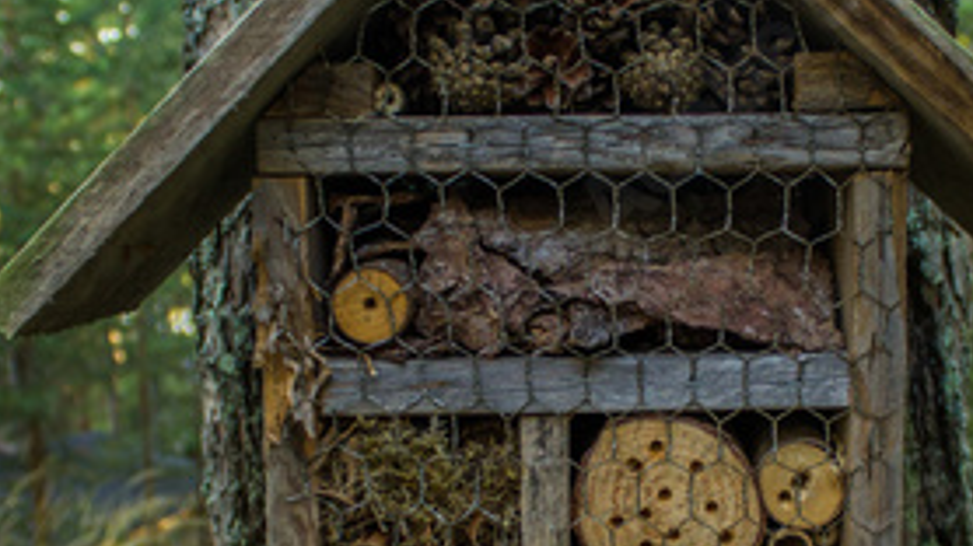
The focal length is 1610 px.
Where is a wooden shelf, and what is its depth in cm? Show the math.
Location: (579, 148)
Opposite edges: (257, 148), (908, 148)
Apparent span = 908 - 257 = 651 px
Actual span ≈ 29.6 cm
Distance = focal length × actual span / apparent span = 1610 × 29.6 / 651 = 73.2 cm
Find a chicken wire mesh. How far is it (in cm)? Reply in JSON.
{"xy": [586, 439], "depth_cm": 77.8}
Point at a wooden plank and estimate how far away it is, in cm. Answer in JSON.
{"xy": [873, 540], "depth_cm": 73.6}
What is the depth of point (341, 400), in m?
0.732
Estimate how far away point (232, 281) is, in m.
0.964
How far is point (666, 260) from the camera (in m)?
0.762
